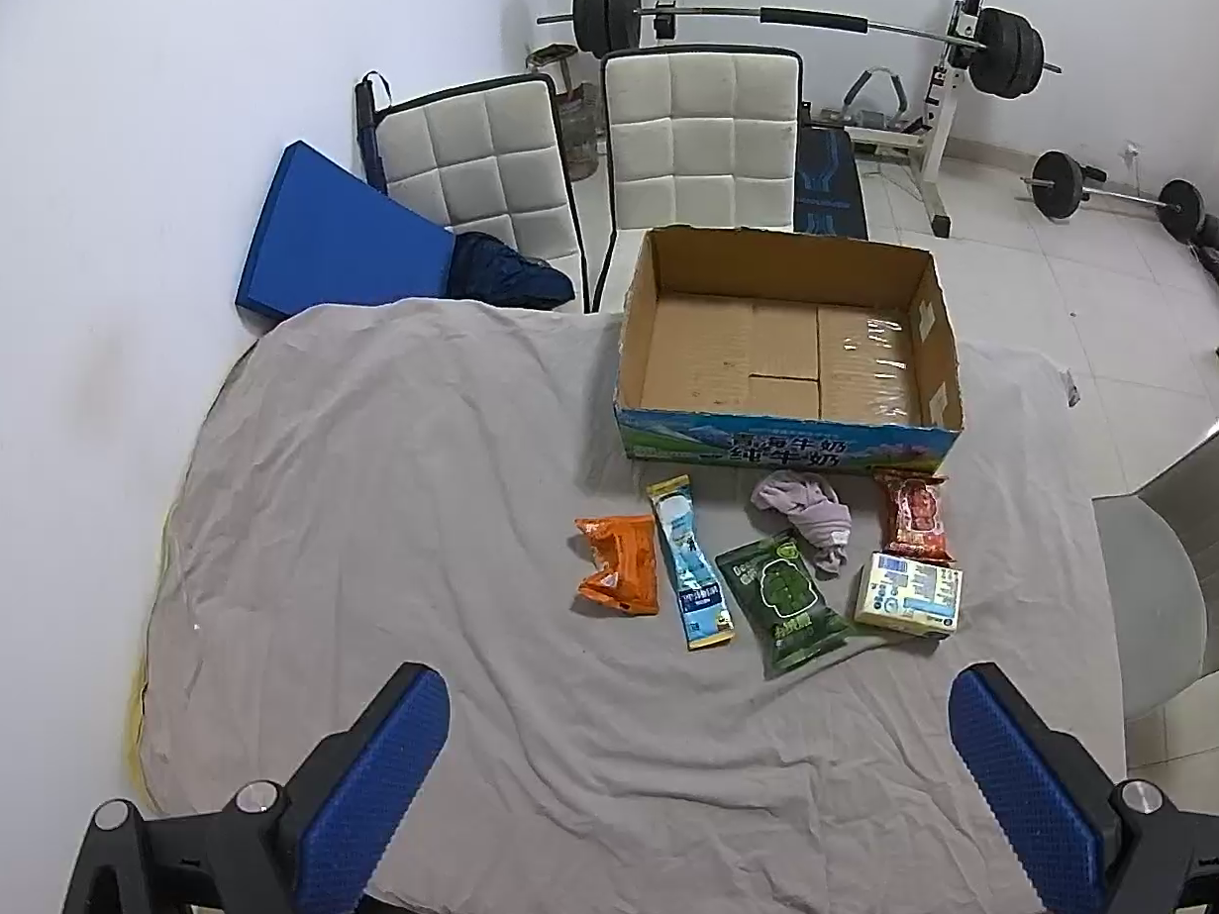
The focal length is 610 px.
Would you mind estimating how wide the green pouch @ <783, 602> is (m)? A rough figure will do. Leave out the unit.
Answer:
0.06
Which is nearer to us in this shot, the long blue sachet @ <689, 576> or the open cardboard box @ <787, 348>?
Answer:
long blue sachet
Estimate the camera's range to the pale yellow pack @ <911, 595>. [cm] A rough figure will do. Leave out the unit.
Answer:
47
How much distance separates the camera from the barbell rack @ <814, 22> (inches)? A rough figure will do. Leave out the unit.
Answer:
56
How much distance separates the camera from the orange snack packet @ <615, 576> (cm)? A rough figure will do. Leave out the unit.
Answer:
48
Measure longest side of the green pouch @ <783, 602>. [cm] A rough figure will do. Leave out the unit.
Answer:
11
